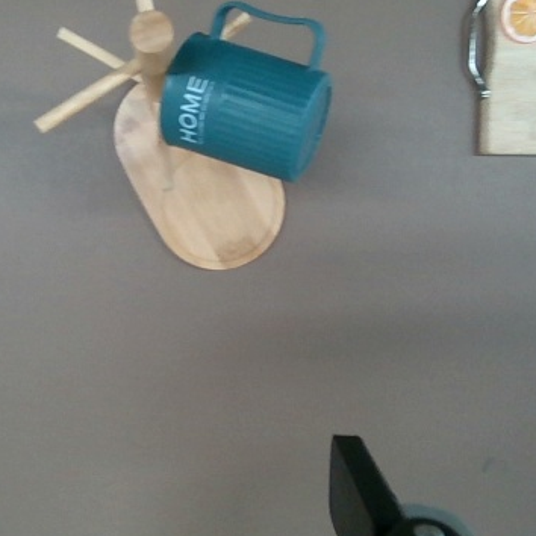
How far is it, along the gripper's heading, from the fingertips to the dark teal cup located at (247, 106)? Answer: 220 mm
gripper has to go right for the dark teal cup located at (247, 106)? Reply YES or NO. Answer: YES
